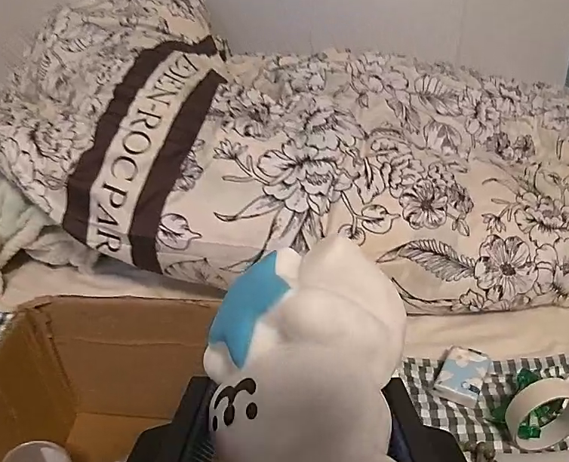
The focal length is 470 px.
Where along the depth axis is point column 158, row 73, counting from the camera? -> 58.3 centimeters
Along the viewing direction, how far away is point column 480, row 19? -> 108.8 centimeters
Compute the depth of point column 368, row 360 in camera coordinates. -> 9.2 centimeters
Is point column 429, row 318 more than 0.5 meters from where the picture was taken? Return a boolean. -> true
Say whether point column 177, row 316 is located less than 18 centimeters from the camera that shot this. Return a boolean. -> false
